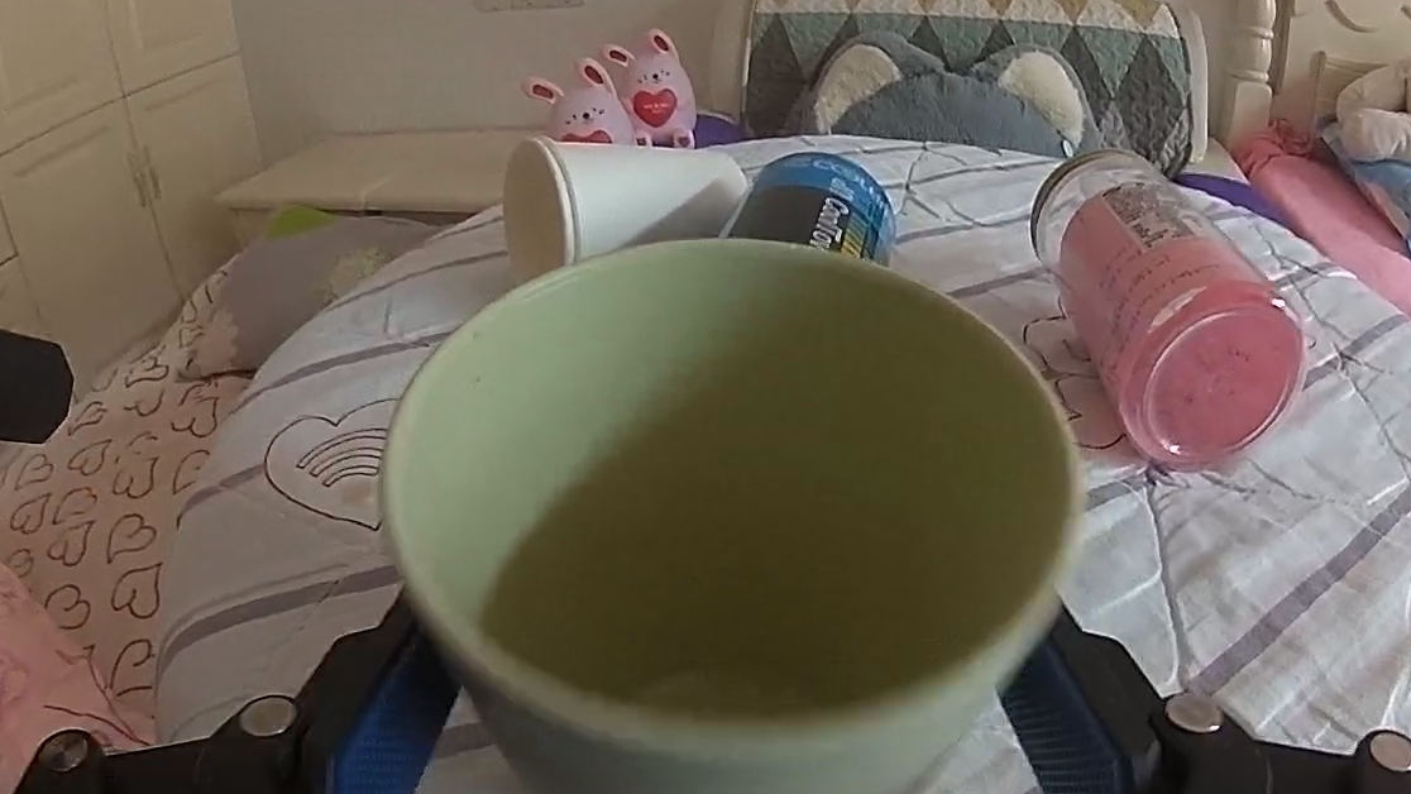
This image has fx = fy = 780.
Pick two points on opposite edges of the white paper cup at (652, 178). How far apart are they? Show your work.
Actual span: about 10.2 cm
Edge pixels: (505, 216), (732, 159)
Apparent span = sqrt((732 - 505)^2 + (216 - 159)^2) = 234 px
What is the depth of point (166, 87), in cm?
150.5
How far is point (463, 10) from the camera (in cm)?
147.2
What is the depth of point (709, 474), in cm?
13.2
